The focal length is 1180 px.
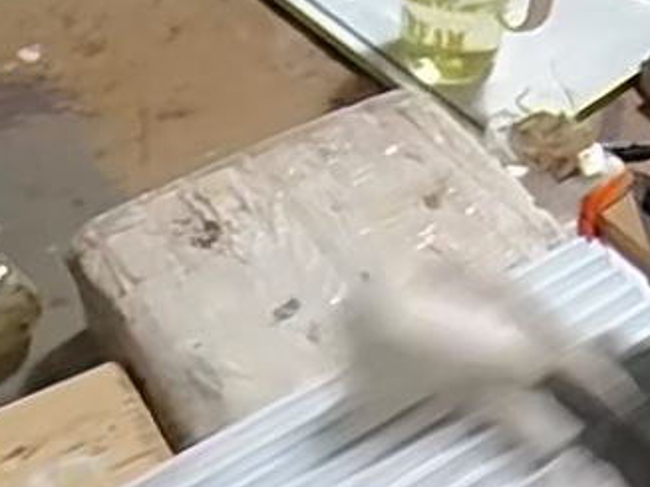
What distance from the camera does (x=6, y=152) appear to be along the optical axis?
0.913m

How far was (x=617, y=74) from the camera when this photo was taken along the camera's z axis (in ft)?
3.095

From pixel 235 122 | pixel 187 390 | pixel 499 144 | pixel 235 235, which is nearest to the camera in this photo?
pixel 187 390

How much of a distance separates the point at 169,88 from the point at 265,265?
306 millimetres

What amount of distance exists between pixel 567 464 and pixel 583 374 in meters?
0.061

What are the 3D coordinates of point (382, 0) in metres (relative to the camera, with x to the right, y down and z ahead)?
(0.049, -0.207, 1.006)

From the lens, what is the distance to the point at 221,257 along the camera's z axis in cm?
71.0

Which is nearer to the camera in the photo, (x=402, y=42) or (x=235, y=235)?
(x=235, y=235)

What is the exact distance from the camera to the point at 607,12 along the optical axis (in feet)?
3.244

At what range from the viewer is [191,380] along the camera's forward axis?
655 millimetres

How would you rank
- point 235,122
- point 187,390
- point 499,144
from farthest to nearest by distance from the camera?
point 235,122 > point 499,144 > point 187,390

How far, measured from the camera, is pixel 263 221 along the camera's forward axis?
2.397ft

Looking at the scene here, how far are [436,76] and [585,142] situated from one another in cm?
20.2

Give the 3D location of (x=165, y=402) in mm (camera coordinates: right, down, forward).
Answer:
(-86, 87, 662)

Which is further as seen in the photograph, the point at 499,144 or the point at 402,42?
the point at 402,42

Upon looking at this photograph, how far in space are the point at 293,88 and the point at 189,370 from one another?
36.7cm

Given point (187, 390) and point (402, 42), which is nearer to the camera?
point (187, 390)

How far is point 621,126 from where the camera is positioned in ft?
3.073

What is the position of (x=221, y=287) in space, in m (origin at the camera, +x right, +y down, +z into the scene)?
(-0.059, 0.025, 0.691)

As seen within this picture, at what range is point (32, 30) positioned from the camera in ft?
3.278

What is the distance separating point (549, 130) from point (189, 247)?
25.4 cm

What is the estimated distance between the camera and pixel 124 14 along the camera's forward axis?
101.4 centimetres

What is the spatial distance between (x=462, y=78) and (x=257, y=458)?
1.457 feet
